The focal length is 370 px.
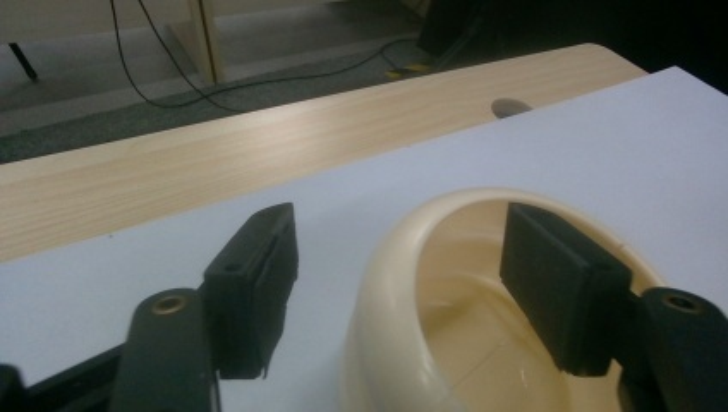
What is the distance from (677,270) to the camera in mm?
246

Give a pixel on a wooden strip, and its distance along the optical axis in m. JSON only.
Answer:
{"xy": [260, 145], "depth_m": 0.294}

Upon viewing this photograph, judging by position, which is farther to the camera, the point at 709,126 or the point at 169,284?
the point at 709,126

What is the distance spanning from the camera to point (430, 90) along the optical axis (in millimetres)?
379

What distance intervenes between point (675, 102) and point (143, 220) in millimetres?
510

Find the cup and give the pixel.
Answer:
[404,284]

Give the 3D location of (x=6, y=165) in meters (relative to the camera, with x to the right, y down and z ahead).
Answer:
(-0.238, -0.027, 0.246)

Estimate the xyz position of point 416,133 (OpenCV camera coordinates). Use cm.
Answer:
(4.6, -6.6, 33.3)

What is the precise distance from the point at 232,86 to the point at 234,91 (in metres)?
0.03

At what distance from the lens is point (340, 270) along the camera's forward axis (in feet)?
0.69

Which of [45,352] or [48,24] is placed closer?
[45,352]

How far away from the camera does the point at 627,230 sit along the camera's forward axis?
0.26 m

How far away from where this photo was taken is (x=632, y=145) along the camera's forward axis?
330 mm

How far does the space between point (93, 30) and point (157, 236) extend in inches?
44.44

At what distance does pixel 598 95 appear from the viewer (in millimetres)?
376

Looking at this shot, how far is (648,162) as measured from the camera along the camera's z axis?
0.32 metres

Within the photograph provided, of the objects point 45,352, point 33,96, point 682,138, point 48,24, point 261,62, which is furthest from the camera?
point 261,62

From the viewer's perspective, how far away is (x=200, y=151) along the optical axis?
279 mm

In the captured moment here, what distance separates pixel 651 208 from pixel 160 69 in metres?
1.56
